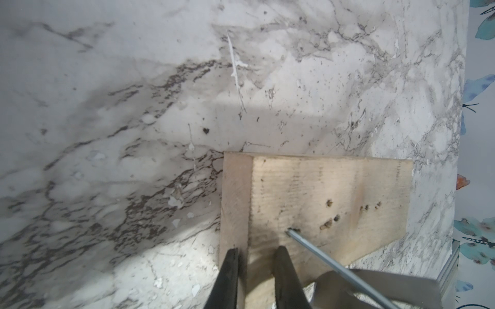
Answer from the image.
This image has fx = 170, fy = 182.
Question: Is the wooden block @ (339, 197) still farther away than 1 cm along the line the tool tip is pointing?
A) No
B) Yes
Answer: B

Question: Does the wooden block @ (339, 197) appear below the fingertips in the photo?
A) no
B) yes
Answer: A

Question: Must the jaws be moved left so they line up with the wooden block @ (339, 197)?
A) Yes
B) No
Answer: B

